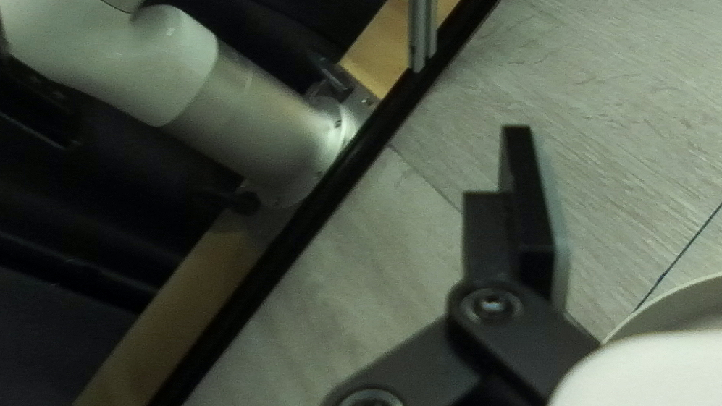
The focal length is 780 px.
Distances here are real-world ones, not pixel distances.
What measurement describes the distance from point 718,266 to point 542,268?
0.397 meters

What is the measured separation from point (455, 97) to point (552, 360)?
1.970 feet

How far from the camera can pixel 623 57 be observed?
0.568 m

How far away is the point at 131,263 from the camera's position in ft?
3.732

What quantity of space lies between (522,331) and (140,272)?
1.104 meters

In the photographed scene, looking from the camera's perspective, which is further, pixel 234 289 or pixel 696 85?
pixel 234 289

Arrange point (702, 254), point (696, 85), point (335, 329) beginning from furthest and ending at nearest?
point (335, 329) → point (696, 85) → point (702, 254)

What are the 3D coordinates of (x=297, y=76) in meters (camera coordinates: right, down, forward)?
(-0.089, -0.181, 1.122)

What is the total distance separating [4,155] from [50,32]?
1.487ft

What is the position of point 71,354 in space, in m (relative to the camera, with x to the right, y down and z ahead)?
(-0.352, 0.185, 1.017)

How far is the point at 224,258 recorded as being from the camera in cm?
82.6

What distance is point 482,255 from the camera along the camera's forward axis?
0.393 ft

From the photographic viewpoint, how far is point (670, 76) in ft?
1.750

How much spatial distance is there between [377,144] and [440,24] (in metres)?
0.125

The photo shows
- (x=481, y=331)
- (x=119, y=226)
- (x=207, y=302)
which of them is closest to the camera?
(x=481, y=331)

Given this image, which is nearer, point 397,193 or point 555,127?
point 555,127

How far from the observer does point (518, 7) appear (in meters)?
0.673

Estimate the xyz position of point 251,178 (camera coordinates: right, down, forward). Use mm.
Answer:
(-101, -24, 748)

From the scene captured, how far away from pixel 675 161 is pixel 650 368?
46.7 cm

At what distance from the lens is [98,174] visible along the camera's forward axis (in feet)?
3.492

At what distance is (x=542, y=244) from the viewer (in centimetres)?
11.0

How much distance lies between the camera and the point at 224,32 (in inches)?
41.33
